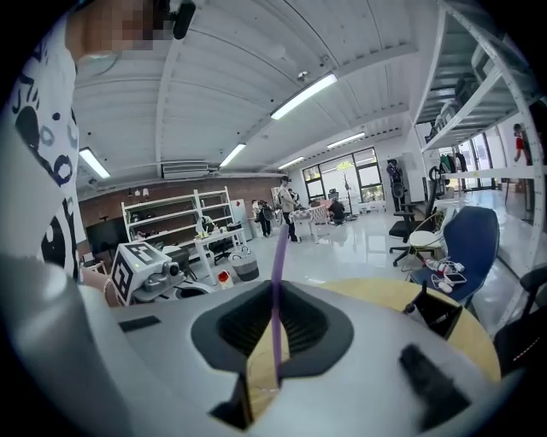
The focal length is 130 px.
the surface at (x=256, y=165) camera range: 15.9 feet
the surface at (x=248, y=261) observed depth: 6.3 feet
Euclidean distance the surface at (x=225, y=243) to the surface at (x=256, y=165): 11.0 feet
depth reading for the surface at (x=333, y=230): 11.8 feet
camera depth of the surface at (x=271, y=252): 10.3 feet
the surface at (x=225, y=243) distance to camera: 9.6 feet
